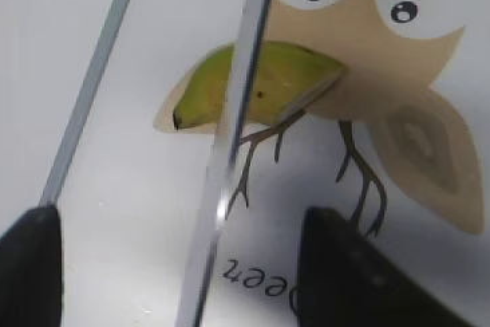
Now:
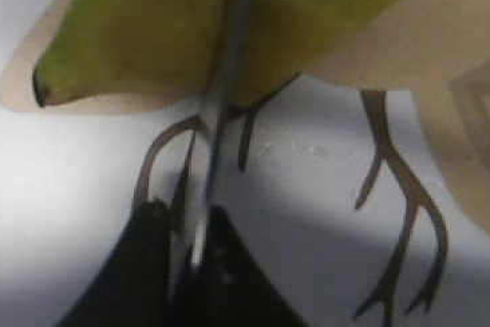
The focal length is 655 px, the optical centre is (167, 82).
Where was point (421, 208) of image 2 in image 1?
[371, 181]
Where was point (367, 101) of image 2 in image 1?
[342, 126]
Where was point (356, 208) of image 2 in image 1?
[337, 181]
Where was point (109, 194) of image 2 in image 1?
[209, 173]
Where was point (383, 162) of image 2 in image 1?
[351, 158]
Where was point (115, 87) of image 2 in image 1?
[212, 119]
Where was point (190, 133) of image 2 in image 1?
[249, 143]
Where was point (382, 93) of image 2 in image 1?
[349, 122]
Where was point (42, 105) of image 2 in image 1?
[177, 128]
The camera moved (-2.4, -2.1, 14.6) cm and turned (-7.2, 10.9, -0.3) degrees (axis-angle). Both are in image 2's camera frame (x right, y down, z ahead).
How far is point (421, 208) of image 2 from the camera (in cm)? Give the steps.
Same point in image 1: (371, 181)
Lens distortion: small
Without the rotation = (371, 181) rotated by (7.2, -10.9, 0.3) degrees = (239, 96)
Shift in x = 239 - 421 = -182 px
Pixels from centre = 239 - 167 = 72 px
Depth = (focal length * move right - pixels from centre * move ahead) / shift = (655 * (-2.4) - 72 * 14.6) / (-182) = (-1572 - 1051.2) / (-182) = -2623.2 / (-182) = 14.4 cm
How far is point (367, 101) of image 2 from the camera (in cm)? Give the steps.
Same point in image 1: (342, 126)
Lens distortion: small
Without the rotation = (342, 126) rotated by (7.2, -10.9, 0.3) degrees = (213, 44)
Shift in x = 213 - 367 = -154 px
Pixels from centre = 213 - 167 = 46 px
Depth = (focal length * move right - pixels from centre * move ahead) / shift = (655 * (-2.4) - 46 * 14.6) / (-154) = (-1572 - 671.6) / (-154) = -2243.6 / (-154) = 14.6 cm
